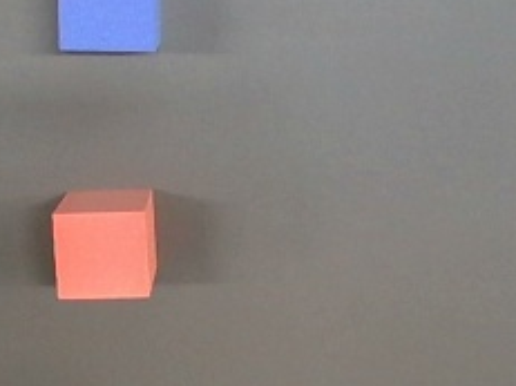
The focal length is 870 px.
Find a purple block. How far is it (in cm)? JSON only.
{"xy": [108, 1], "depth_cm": 53.4}
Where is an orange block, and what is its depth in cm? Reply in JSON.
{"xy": [103, 246], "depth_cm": 56.9}
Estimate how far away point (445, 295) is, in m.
0.637
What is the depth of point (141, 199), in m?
0.594
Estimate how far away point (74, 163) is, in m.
0.619
